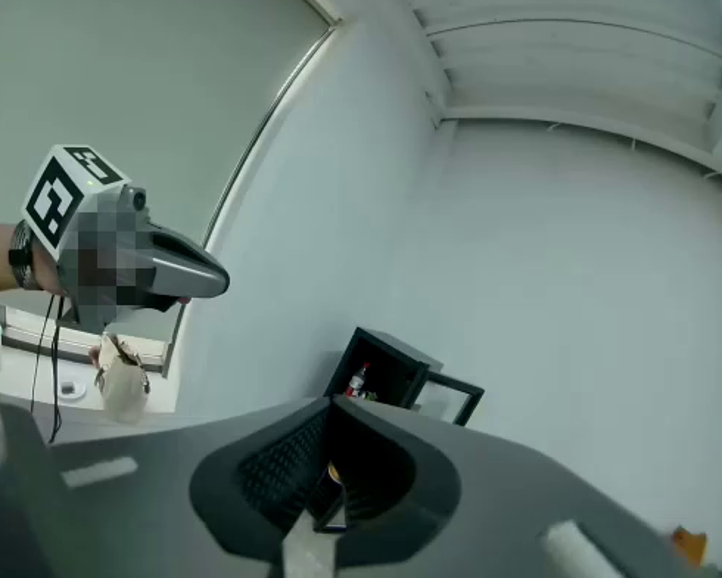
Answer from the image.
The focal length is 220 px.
(1) Estimate the camera's range to the cabinet @ (379, 370). Measure in inches. Tell me briefly.
Solution: Estimated at 44in.
(2) farther from camera: the spot at pixel (335, 272) or the spot at pixel (271, 232)? Answer in a sentence.
Solution: The spot at pixel (335, 272) is more distant.
(3) From the camera, how far is the spot at pixel (391, 102) in inches? Tell me briefly.
Solution: Approximately 45in.
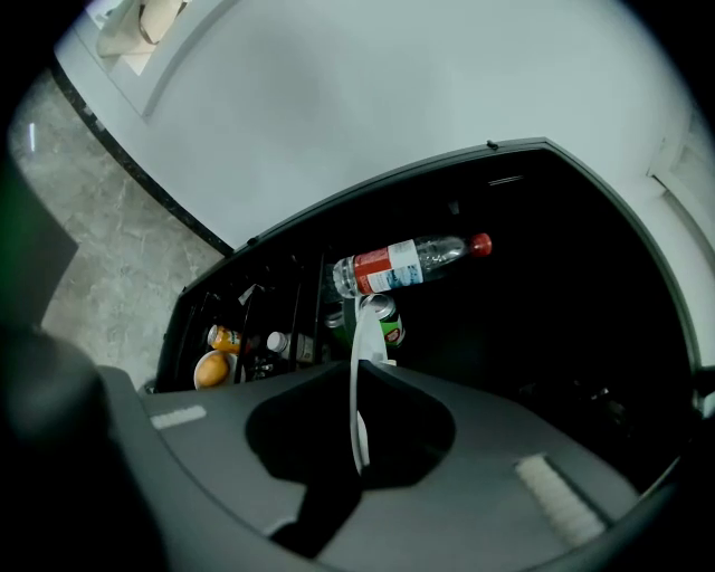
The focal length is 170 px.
(4) Estimate the camera's range to the green can @ (384, 315). Measure in inches. Tell me briefly.
Solution: Estimated at 11in.
(5) farther from camera: the spot at pixel (400, 342) or the spot at pixel (439, 161)? Answer in a sentence.
Solution: The spot at pixel (400, 342) is more distant.
(6) From the camera, how far is the spot at pixel (417, 259) in inches? Tell me briefly.
Solution: Approximately 8in.
